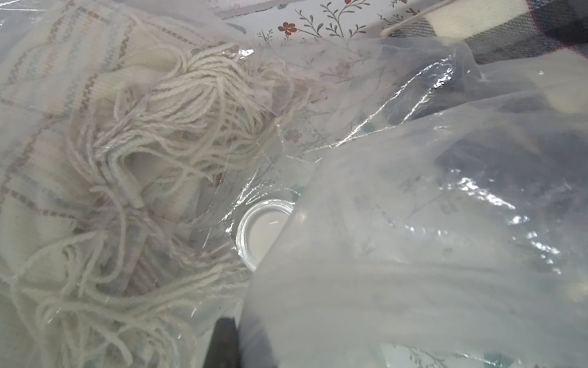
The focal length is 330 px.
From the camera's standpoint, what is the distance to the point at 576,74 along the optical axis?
1.003ft

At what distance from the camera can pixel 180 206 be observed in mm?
268

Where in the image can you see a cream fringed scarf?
(104,140)

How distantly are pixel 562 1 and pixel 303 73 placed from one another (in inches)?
9.21

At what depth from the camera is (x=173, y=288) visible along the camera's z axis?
0.250 m

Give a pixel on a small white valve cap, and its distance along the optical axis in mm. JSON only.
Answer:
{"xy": [263, 232], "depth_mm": 268}

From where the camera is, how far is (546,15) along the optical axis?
313 millimetres

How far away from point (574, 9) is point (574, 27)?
1.6cm

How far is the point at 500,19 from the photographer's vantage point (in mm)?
313

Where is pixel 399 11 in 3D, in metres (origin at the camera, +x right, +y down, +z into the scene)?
(0.114, -0.178, 0.363)

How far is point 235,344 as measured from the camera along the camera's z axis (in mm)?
84

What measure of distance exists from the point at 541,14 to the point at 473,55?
0.070 m

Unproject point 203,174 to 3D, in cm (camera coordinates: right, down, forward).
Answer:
(-7.9, -0.8, 27.6)

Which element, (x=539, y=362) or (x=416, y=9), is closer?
(x=539, y=362)

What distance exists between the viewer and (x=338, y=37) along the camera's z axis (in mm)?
344

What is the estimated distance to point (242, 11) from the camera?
354 mm
